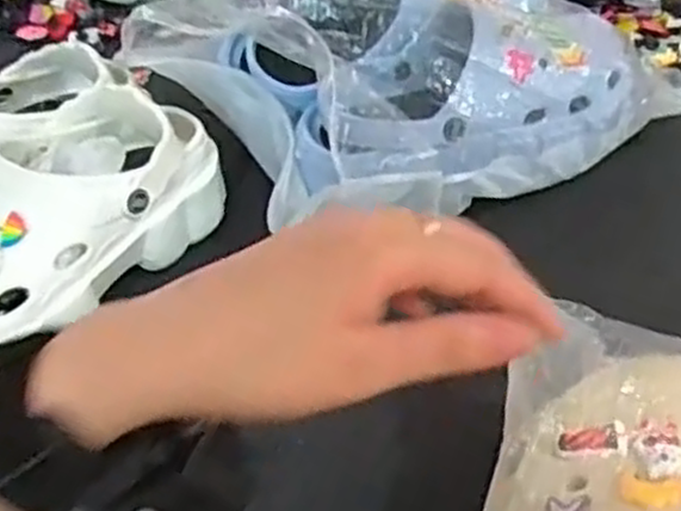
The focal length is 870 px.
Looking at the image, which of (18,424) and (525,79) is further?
(525,79)

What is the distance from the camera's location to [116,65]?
655mm

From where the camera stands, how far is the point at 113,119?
593 mm

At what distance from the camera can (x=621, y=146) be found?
641 millimetres

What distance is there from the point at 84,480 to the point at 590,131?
42.4 cm

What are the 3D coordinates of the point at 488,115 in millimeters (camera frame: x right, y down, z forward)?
(97, -92, 563)

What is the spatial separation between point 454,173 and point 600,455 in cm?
24.4

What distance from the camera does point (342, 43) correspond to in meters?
0.548

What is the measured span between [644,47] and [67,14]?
550mm

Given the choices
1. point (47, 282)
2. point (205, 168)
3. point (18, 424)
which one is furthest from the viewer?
point (205, 168)

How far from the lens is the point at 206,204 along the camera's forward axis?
0.601 metres

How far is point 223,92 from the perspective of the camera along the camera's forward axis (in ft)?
2.153

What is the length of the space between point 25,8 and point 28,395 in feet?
2.369

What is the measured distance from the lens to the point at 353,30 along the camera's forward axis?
22.00 inches

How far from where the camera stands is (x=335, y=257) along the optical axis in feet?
0.873

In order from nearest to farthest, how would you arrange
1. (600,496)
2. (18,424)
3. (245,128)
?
(18,424), (600,496), (245,128)

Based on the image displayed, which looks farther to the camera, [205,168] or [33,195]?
[205,168]

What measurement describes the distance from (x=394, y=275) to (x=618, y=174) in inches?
15.64

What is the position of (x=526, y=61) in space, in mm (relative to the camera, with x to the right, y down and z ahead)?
(125, -130, 572)

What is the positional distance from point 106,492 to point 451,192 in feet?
1.034

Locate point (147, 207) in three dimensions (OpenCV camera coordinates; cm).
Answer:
(-12.1, -3.1, 55.3)

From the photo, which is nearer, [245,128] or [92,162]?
[92,162]

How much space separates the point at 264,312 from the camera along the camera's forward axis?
26.1 centimetres
